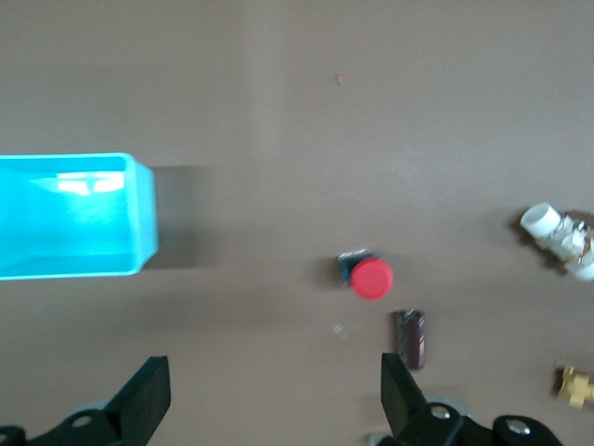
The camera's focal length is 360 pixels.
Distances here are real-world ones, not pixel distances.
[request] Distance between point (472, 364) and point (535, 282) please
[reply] 122 mm.
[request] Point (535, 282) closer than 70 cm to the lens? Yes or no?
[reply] Yes.
